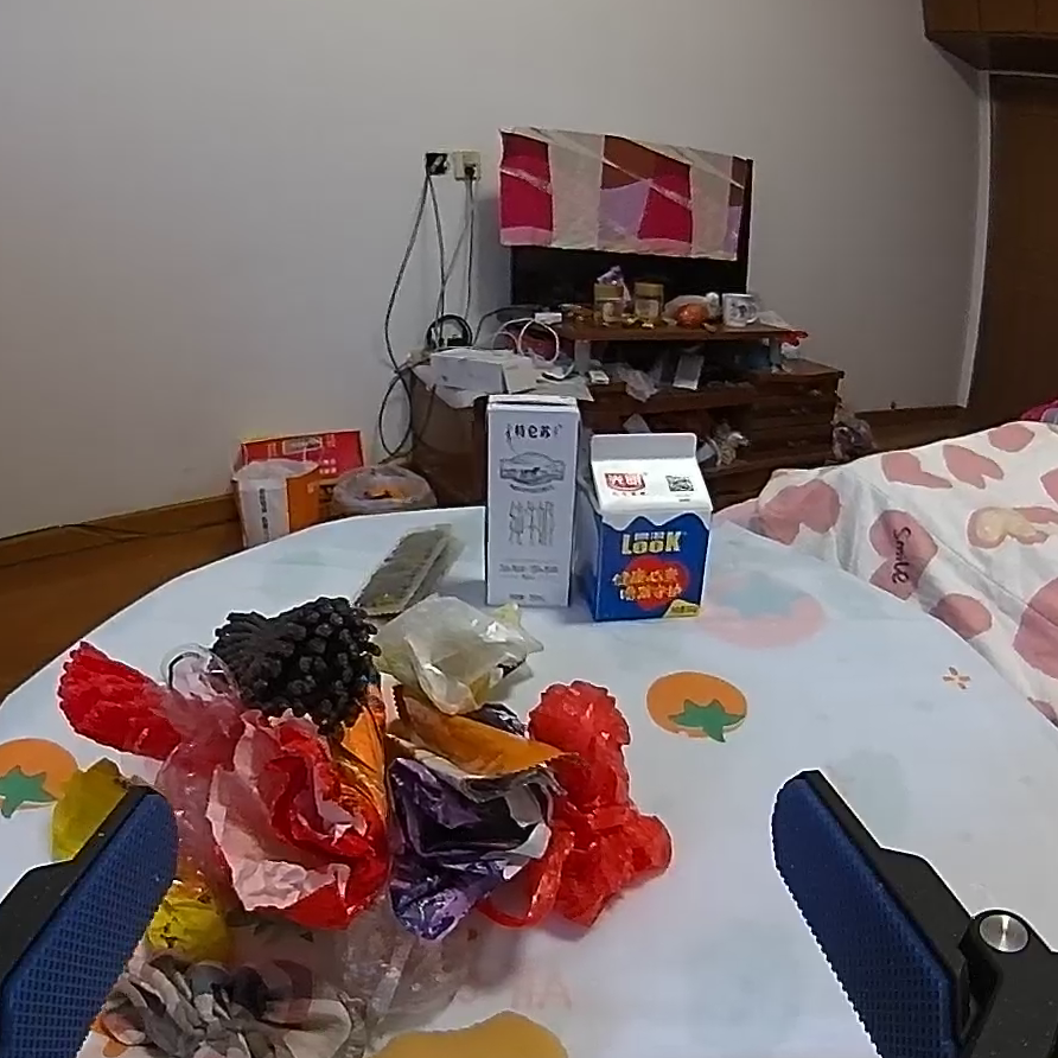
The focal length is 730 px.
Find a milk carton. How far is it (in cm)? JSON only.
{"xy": [644, 511], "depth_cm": 42.2}
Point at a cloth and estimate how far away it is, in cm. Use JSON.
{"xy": [249, 1040], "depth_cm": 17.9}
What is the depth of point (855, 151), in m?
2.460
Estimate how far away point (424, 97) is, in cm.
181.8
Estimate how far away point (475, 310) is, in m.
2.173
